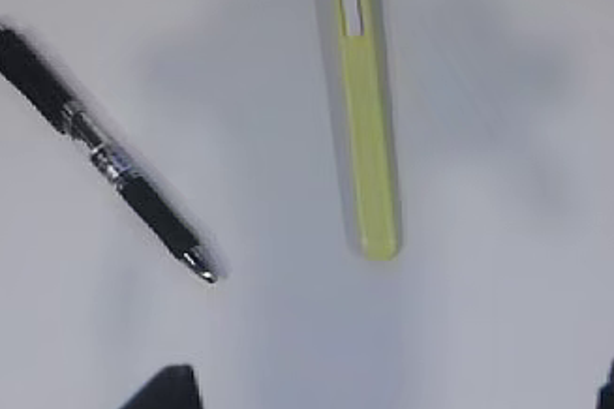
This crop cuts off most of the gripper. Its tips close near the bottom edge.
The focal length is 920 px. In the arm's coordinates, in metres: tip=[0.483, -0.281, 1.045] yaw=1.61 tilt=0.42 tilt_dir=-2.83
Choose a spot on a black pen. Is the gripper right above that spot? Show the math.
Black pen: at (12, 57)
Going straight down, the gripper lands at: (453, 241)
Error right in the image ≈ -0.185 m
Error up in the image ≈ 0.077 m
Image right, in the arm's axes = (cos(yaw), sin(yaw)) = (cos(1.61), sin(1.61)) = (-0.039, 0.999)
Image up, in the arm's axes = (-sin(yaw), cos(yaw)) = (-0.999, -0.039)
Move = error right · image right + error up · image up = -0.185 · (-0.039, 0.999) + 0.077 · (-0.999, -0.039) = (-0.070, -0.188) m
Target = tip + move = (0.483, -0.281) + (-0.070, -0.188) = (0.413, -0.469) m
Distance to move = √((-0.070)² + (-0.188)²) = 0.201 m
Lined up (within 0.02 m)? 0.201 ≥ 0.02, so no
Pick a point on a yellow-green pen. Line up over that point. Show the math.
Yellow-green pen: at (363, 72)
Going straight down, the gripper lands at: (453, 241)
Error right in the image ≈ -0.036 m
Error up in the image ≈ 0.069 m
Image right, in the arm's axes = (cos(yaw), sin(yaw)) = (cos(1.61), sin(1.61)) = (-0.039, 0.999)
Image up, in the arm's axes = (-sin(yaw), cos(yaw)) = (-0.999, -0.039)
Move = error right · image right + error up · image up = -0.036 · (-0.039, 0.999) + 0.069 · (-0.999, -0.039) = (-0.068, -0.039) m
Target = tip + move = (0.483, -0.281) + (-0.068, -0.039) = (0.415, -0.320) m
Distance to move = √((-0.068)² + (-0.039)²) = 0.078 m
Lined up to begin with (within 0.02 m)? 0.078 ≥ 0.02, so no
